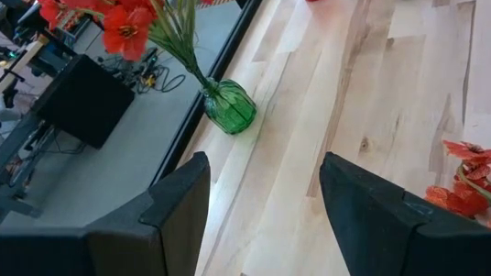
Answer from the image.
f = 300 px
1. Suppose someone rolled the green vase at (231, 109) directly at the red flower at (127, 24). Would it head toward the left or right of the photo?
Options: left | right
left
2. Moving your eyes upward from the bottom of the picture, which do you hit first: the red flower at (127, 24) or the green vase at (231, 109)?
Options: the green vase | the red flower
the green vase
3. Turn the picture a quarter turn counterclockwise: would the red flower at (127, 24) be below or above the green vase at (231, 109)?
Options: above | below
below
